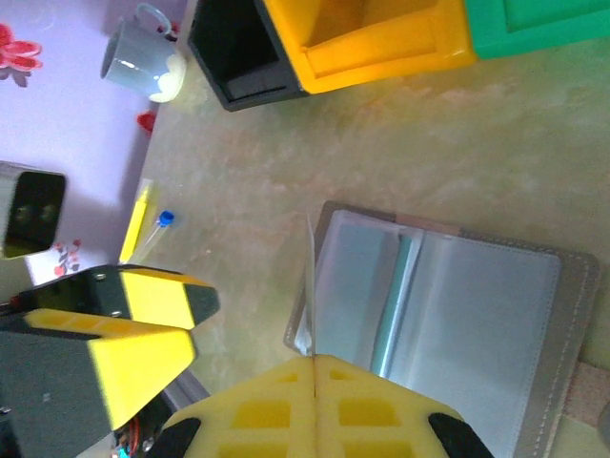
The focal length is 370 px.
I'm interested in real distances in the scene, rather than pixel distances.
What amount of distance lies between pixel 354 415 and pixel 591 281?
0.409 feet

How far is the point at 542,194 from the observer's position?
0.533 feet

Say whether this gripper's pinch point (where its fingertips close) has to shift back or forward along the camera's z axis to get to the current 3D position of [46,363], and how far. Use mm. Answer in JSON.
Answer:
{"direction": "forward", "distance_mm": 35}

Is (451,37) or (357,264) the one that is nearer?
(451,37)

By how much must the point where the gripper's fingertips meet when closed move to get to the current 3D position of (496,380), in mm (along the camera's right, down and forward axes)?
(77, 27, 61)

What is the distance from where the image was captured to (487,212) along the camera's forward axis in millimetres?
179

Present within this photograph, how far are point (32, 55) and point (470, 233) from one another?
705 mm

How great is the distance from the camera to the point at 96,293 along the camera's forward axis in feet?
0.748

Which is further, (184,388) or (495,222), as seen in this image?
(184,388)

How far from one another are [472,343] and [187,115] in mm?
460

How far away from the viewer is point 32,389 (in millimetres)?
128

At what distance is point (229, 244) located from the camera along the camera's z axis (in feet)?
1.160

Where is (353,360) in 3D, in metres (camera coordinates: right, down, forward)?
(0.025, 0.072, 0.205)

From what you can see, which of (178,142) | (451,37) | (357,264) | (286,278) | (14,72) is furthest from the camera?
(14,72)

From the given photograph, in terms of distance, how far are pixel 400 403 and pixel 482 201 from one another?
141mm

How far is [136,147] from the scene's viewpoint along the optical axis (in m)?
0.694

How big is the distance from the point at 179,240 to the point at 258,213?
0.161 metres

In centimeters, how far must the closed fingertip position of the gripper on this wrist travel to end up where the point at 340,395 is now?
2.3

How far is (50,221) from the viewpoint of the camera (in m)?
0.194

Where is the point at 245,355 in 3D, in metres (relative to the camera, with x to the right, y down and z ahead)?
(-0.051, 0.102, 0.301)

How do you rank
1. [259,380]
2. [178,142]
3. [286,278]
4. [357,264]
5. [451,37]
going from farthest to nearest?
[178,142] > [286,278] > [357,264] > [451,37] > [259,380]

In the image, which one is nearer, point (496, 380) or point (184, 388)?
point (496, 380)

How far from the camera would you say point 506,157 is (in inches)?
6.98

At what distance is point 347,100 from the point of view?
0.886 feet

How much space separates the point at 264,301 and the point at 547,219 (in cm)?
20.4

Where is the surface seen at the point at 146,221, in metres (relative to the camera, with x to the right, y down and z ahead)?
(-0.236, -0.012, 0.541)

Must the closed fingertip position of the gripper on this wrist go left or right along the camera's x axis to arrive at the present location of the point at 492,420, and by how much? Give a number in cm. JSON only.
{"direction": "right", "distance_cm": 7.5}
